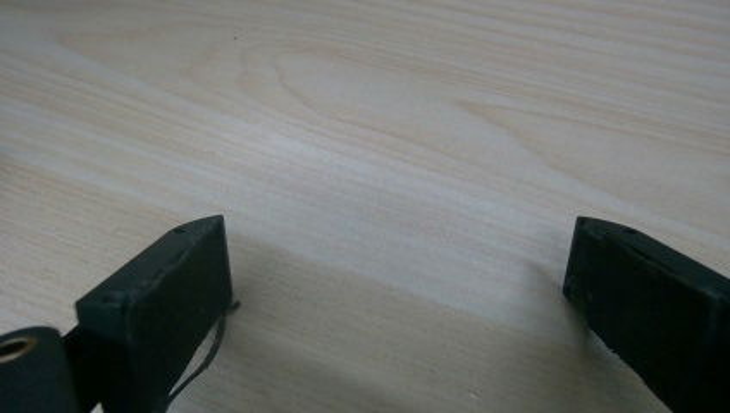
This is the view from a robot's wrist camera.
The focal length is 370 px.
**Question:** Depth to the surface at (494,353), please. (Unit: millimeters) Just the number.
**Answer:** 91

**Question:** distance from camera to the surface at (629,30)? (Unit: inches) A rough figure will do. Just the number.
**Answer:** 6

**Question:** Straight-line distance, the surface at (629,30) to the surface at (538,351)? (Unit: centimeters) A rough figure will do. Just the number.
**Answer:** 14

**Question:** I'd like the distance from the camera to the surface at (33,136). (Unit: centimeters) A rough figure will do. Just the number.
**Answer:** 12

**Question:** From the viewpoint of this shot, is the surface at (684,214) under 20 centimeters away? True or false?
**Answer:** True

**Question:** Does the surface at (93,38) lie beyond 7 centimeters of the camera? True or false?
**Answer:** True

